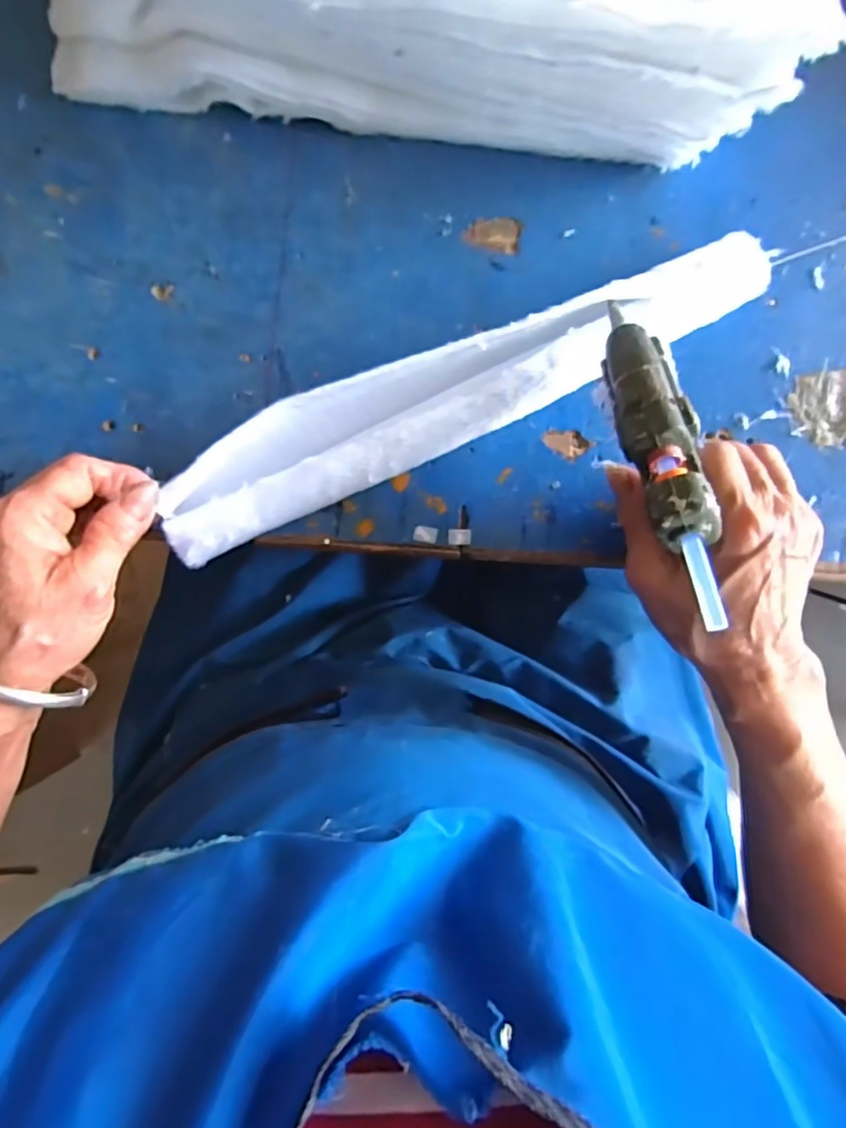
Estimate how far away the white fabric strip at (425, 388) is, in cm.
30.5
